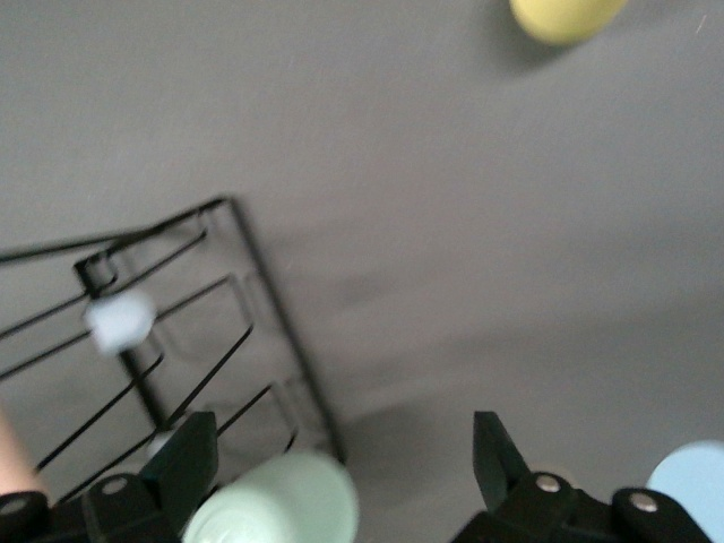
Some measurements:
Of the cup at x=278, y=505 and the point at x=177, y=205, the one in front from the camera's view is the cup at x=278, y=505.
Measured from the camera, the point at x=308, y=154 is 12.2 inches away.
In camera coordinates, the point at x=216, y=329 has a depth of 13.2 inches.
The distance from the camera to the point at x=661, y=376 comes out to 12.8 inches.
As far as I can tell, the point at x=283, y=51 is 11.7 inches from the camera.
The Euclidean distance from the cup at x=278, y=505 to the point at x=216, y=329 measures 6.5 inches.
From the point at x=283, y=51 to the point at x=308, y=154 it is 2.8 inches.
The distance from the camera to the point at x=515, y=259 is 12.4 inches.
